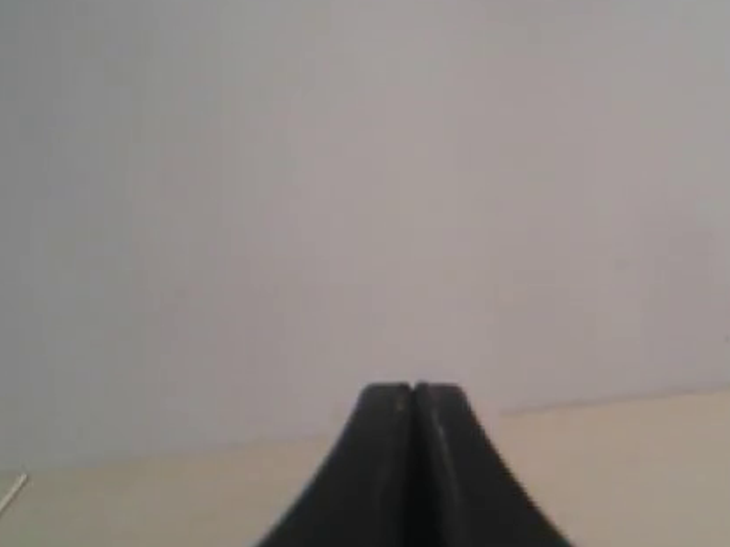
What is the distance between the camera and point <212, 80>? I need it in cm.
roughly 63.8 cm
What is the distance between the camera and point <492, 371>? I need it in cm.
roughly 71.8 cm
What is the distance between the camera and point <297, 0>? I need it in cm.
roughly 61.1 cm
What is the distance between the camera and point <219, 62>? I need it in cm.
roughly 63.2 cm
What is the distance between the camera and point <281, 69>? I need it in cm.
roughly 63.1 cm
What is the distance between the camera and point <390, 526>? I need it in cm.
roughly 8.4 cm
